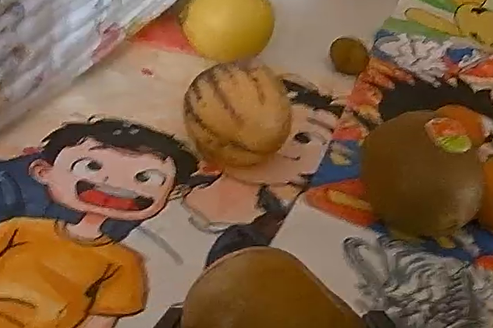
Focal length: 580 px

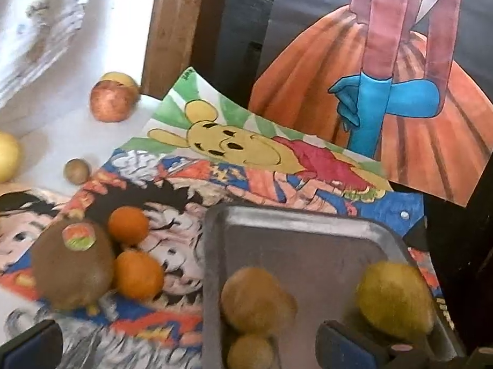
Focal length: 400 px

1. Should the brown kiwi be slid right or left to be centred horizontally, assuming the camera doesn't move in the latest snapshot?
right
